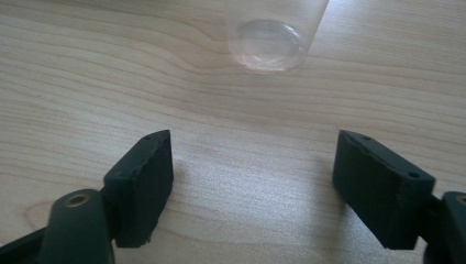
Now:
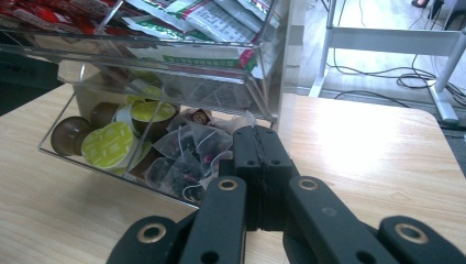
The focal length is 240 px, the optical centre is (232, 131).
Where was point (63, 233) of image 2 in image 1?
out of view
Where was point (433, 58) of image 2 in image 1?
out of view
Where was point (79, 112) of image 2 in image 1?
out of view
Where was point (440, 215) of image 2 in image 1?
out of view
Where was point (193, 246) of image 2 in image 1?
on the gripper
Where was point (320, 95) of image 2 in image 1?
out of view
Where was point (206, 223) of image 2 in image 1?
on the gripper
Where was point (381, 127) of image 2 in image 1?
out of view
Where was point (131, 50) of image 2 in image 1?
out of view
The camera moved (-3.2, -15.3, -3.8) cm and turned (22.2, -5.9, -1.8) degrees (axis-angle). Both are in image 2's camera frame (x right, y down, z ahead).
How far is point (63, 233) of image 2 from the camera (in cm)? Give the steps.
In image 1: out of view, so can't triangulate
Depth ≈ 27.2 cm
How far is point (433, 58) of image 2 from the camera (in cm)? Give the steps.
In image 1: out of view, so can't triangulate
Depth ≈ 190.6 cm
